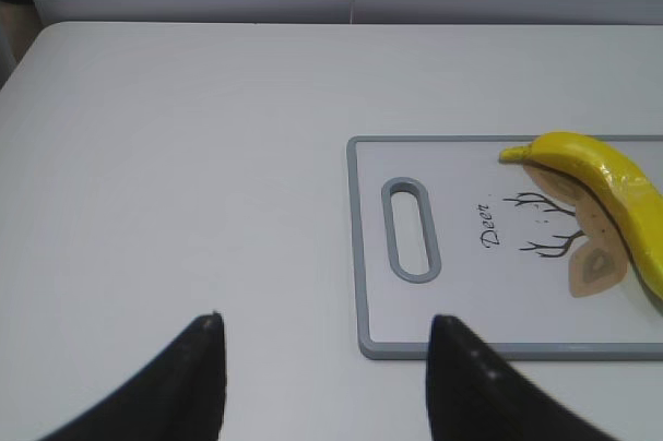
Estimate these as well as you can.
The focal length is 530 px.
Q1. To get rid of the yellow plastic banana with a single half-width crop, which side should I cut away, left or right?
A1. right

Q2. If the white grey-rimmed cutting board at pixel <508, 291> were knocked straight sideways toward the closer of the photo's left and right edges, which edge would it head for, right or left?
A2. right

